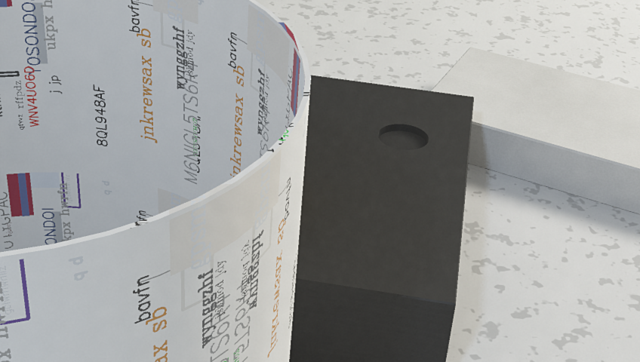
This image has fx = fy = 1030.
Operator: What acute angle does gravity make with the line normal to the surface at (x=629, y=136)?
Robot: roughly 0°
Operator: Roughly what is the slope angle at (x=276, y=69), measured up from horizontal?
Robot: roughly 90°
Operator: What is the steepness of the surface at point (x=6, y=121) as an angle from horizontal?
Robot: roughly 89°
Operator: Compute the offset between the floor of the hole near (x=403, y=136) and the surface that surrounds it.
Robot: roughly 0.3cm
